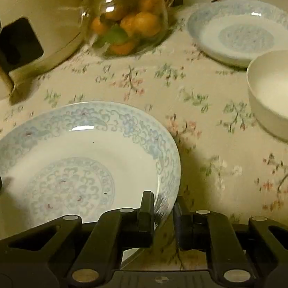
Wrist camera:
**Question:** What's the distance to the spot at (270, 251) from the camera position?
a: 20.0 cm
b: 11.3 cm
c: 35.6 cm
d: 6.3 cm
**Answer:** d

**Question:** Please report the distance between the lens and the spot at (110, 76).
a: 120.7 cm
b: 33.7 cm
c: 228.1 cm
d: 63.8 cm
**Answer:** b

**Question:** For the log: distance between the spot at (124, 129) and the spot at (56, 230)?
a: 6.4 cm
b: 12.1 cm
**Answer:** b

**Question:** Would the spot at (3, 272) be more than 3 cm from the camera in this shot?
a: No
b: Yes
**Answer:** b

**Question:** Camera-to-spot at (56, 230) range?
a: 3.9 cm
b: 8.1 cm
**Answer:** b

